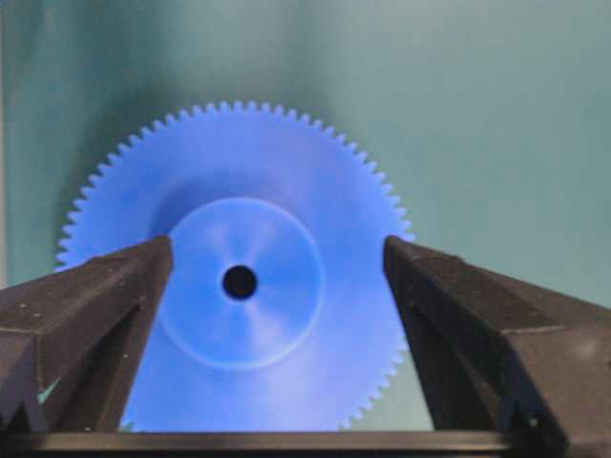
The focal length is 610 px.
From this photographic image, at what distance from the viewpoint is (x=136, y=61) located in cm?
20.8

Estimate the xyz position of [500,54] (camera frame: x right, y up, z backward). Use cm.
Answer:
(7.7, 6.4, -22.8)

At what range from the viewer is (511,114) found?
0.741 feet

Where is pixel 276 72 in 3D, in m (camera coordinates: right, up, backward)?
(-0.006, 0.054, -0.214)

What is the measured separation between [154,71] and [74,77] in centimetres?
2.6

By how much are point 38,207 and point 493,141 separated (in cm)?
16.0

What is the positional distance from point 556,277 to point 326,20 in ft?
0.412

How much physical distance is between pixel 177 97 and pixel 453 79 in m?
0.101

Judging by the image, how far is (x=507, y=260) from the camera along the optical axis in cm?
22.1

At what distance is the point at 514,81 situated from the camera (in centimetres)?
22.8

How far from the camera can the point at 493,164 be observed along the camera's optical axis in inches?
8.78

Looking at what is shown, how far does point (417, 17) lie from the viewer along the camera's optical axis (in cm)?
22.4

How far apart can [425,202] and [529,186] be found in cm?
4.1

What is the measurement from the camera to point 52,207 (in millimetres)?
195

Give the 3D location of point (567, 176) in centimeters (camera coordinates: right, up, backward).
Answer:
(10.2, 1.8, -22.7)

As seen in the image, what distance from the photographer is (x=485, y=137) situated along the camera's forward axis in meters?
0.223

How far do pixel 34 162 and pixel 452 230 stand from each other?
144mm

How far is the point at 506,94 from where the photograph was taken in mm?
226
